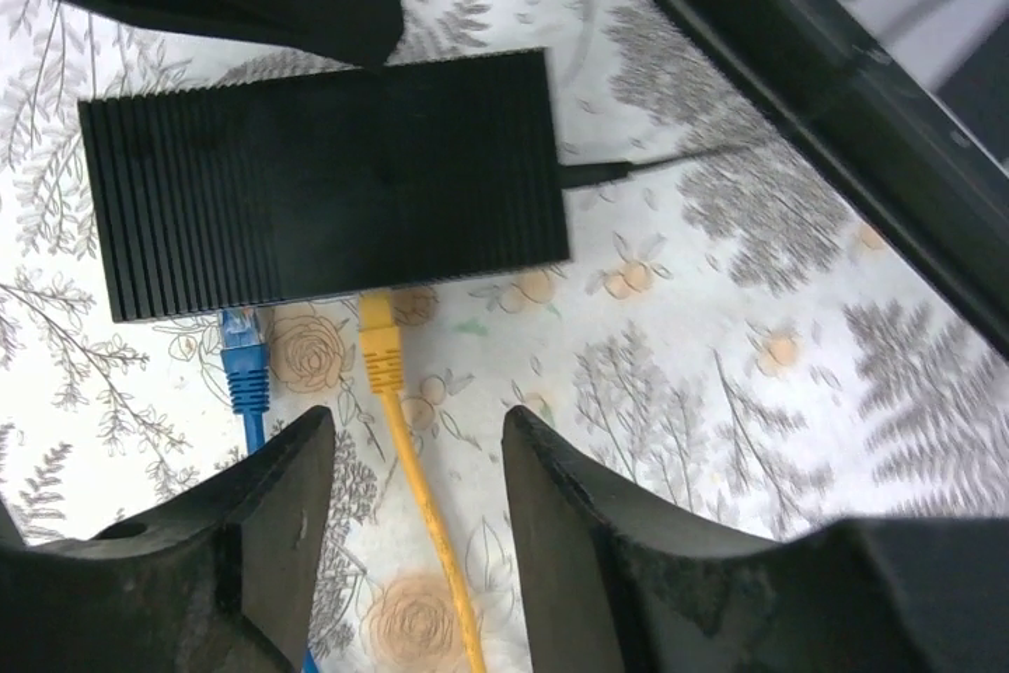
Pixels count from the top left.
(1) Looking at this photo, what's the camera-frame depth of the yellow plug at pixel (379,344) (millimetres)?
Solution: Depth: 193 millimetres.
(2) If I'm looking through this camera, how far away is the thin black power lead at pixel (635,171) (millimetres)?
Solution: 211 millimetres.
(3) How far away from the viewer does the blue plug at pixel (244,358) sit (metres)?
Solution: It's roughly 0.190 metres from the lens.
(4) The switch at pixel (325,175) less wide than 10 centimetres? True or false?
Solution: true
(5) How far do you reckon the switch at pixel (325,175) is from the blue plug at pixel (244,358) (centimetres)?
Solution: Approximately 6.2 centimetres.
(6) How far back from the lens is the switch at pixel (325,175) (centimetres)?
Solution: 17.9 centimetres.
